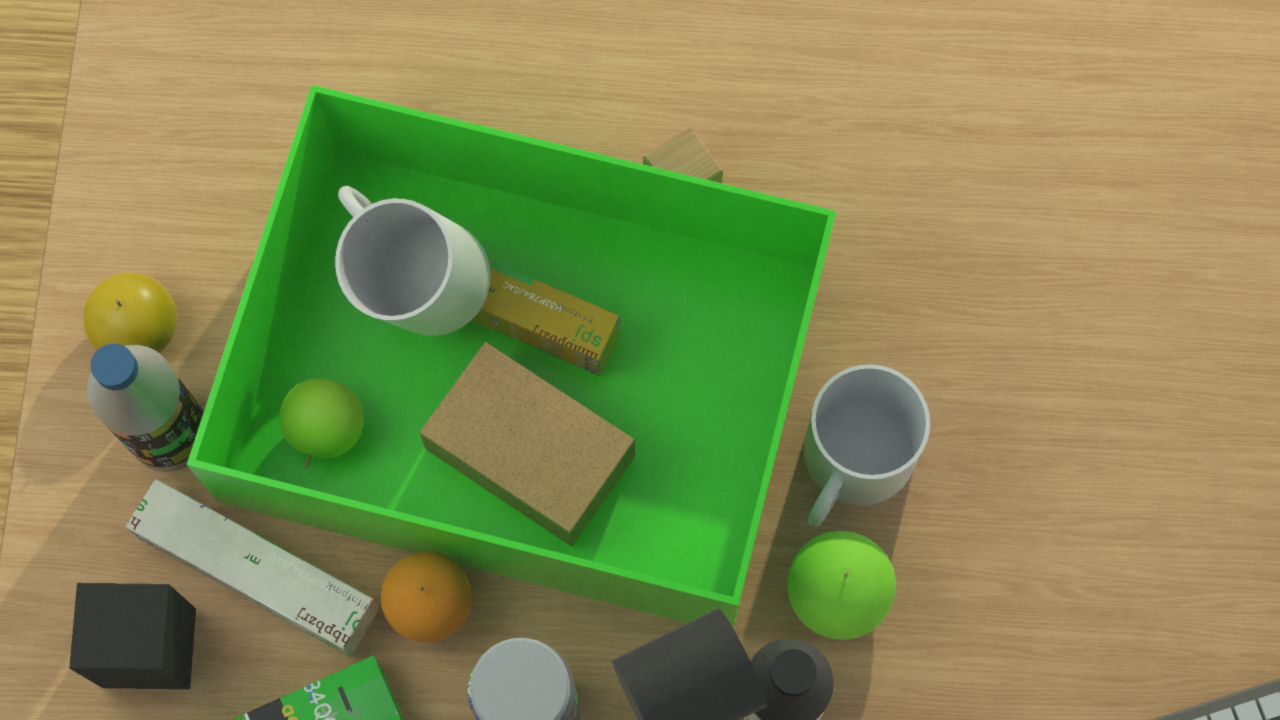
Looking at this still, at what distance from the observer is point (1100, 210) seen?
1720mm

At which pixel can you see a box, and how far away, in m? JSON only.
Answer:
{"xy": [253, 567], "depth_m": 1.599}

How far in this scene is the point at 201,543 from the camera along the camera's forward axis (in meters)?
1.604

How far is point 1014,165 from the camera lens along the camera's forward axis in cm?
173.1

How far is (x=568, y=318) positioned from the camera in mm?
1646

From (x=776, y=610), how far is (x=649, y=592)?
127 mm

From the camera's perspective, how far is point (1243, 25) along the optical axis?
5.792 ft

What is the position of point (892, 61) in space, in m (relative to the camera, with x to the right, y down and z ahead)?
(0.203, -0.240, 1.757)

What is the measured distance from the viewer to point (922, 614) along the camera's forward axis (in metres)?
1.629

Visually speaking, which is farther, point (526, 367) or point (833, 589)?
point (526, 367)

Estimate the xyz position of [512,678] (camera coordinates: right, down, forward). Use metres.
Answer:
(-0.085, 0.213, 1.466)

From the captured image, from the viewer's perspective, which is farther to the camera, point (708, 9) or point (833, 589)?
point (708, 9)

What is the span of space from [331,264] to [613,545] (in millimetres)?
314

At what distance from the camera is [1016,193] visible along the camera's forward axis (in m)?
1.725

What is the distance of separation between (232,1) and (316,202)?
0.197m

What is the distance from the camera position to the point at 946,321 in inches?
66.72

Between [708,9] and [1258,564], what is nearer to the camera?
[1258,564]

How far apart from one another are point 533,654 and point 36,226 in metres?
1.263
